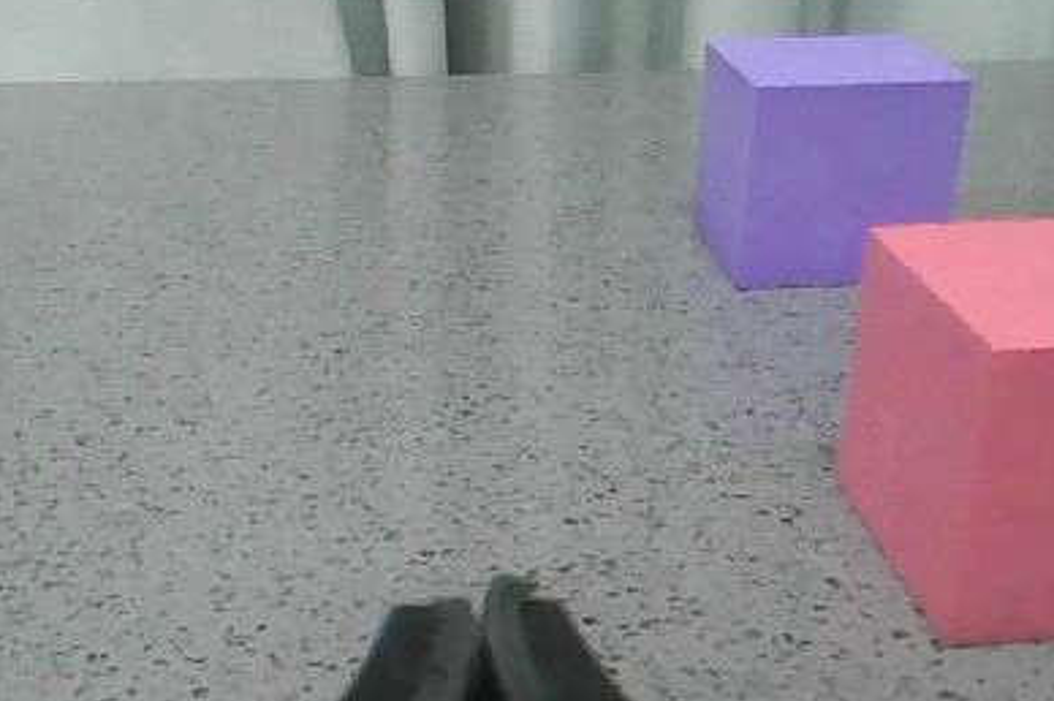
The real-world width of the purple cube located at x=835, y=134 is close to 76 mm.
